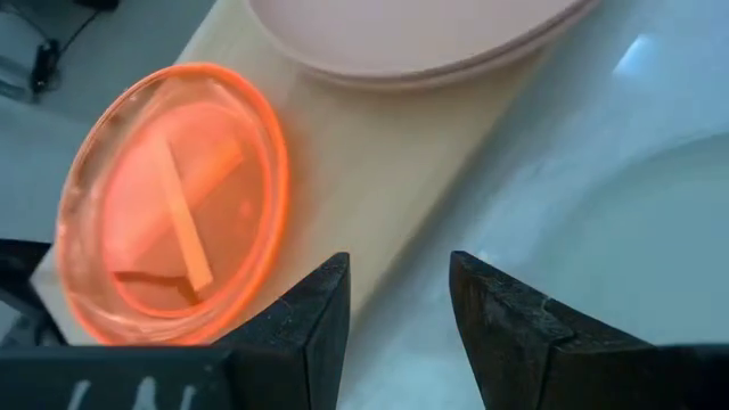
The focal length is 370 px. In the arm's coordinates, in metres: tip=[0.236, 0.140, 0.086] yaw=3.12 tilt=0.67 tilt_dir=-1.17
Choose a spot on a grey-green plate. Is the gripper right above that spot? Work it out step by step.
Grey-green plate: pixel (649, 216)
Going straight down, the gripper lands at: (430, 284)
Gap right in the image ≈ 0.095 m
Gap up in the image ≈ 0.029 m
Image right, in the arm's axes = (cos(yaw), sin(yaw)) = (cos(3.12), sin(3.12)) = (-1.000, 0.022)
Image up, in the arm's axes = (-sin(yaw), cos(yaw)) = (-0.022, -1.000)
Move = gap right × image right + gap up × image up = 0.095 × (-1.000, 0.022) + 0.029 × (-0.022, -1.000) = (-0.096, -0.027) m
New position = tip + move = (0.236, 0.140) + (-0.096, -0.027) = (0.140, 0.113) m
Distance to move = √((-0.096)² + (-0.027)²) = 0.100 m
Lined up (within 0.02 m)? 0.100 ≥ 0.02, so no
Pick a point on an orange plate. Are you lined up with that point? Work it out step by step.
Orange plate: pixel (171, 222)
Going straight down, the gripper lands at: (430, 284)
Gap right in the image ≈ -0.150 m
Gap up in the image ≈ 0.038 m
Image right, in the arm's axes = (cos(yaw), sin(yaw)) = (cos(3.12), sin(3.12)) = (-1.000, 0.022)
Image up, in the arm's axes = (-sin(yaw), cos(yaw)) = (-0.022, -1.000)
Move = gap right × image right + gap up × image up = -0.150 × (-1.000, 0.022) + 0.038 × (-0.022, -1.000) = (0.149, -0.041) m
New position = tip + move = (0.236, 0.140) + (0.149, -0.041) = (0.385, 0.099) m
Distance to move = √(0.149² + (-0.041)²) = 0.155 m
Lined up (within 0.02 m)? 0.155 ≥ 0.02, so no
